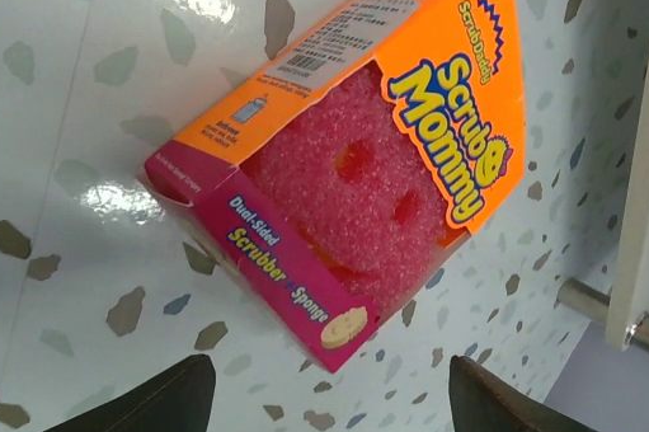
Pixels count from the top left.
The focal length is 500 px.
Query: Follow the gripper's pointing line: does it get within 0.051 meters of the pink sponge pack @ (341, 173)?
Result: yep
Query: Robot, how far forward along the approach axis is the pink sponge pack @ (341, 173) from your fingertips, in meters?
Result: 0.055 meters
